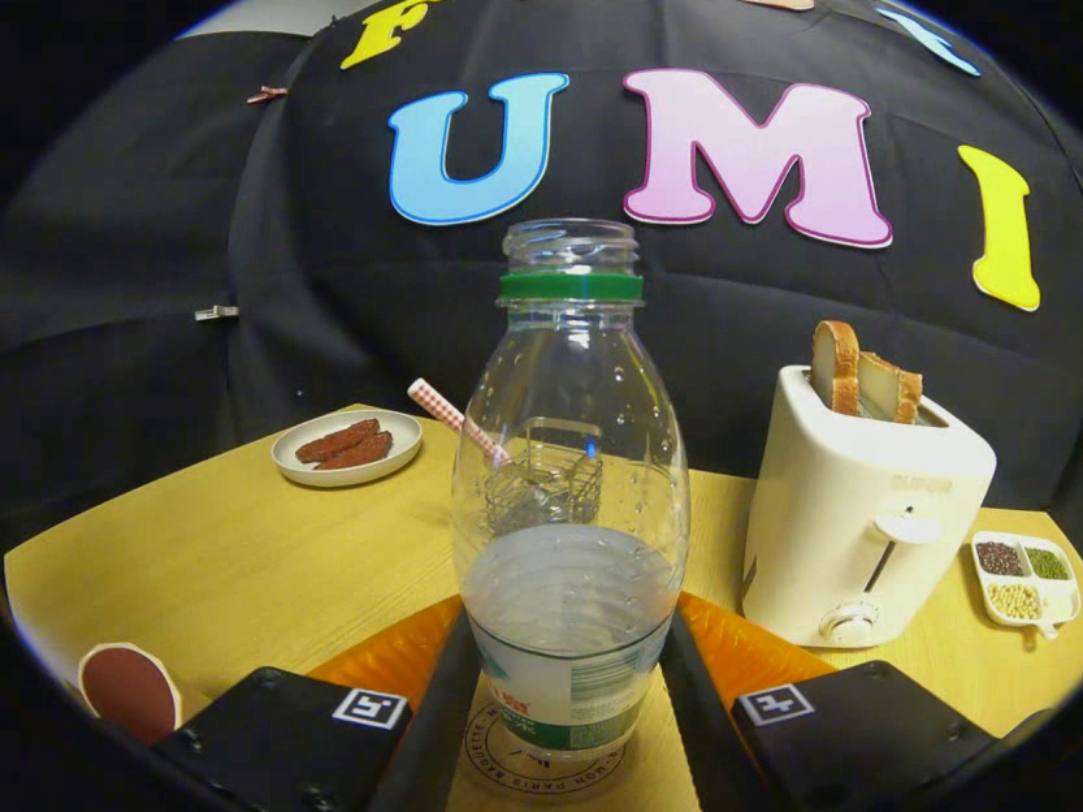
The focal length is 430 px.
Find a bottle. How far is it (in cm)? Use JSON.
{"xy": [570, 470], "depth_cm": 8.6}
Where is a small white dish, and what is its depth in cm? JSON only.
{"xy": [402, 424], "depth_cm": 57.3}
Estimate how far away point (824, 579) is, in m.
0.17
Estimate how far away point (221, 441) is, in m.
0.74
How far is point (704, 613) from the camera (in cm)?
12.0
